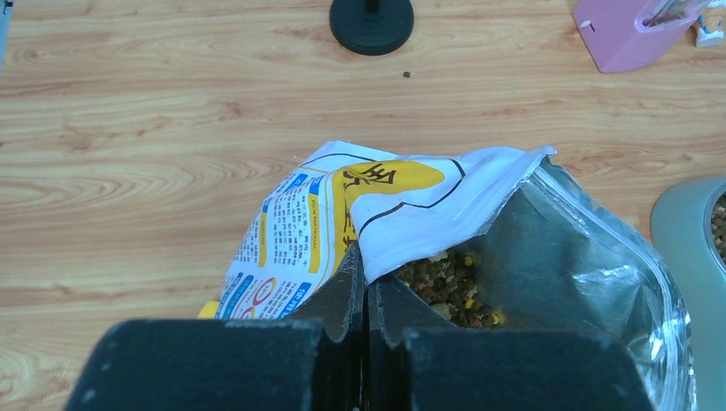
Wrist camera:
Kindly provide the distance between the spot at pixel (x=2, y=235) and the spot at pixel (x=639, y=161). Answer in centimetres. A rough figure will do.
74
If you measured straight from the spot at pixel (x=526, y=105) to the spot at pixel (x=627, y=234) with a ruler, what would you get? Answer in centimetres. A rough figure will do.
34
In the actual world, the spot at pixel (x=330, y=128) is how far from the spot at pixel (x=156, y=344)? Answer in centimetres. A rough figure will do.
43
